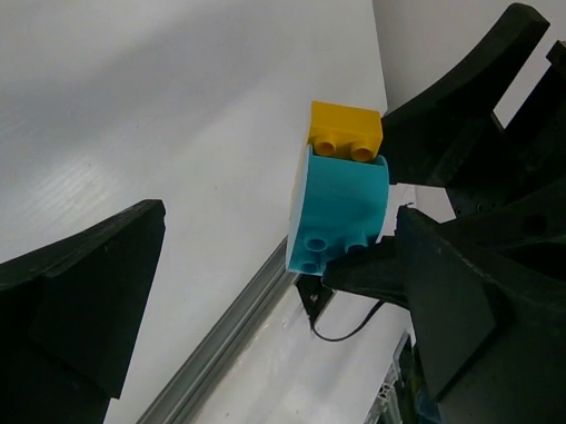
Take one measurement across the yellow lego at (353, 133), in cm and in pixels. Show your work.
Real span ≈ 3.1 cm
Edge pixels: (310, 127), (382, 138)
Apparent span = sqrt((382 - 310)^2 + (138 - 127)^2) = 73 px
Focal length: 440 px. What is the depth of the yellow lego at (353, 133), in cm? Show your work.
Distance from the camera = focal length * real span / apparent span = 440 * 3.1 / 73 = 18.7 cm
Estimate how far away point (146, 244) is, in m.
0.134
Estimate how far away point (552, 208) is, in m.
0.140
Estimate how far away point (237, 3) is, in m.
0.437
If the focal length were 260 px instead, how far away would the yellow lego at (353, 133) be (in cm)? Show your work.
Distance from the camera = focal length * real span / apparent span = 260 * 3.1 / 73 = 11.0 cm
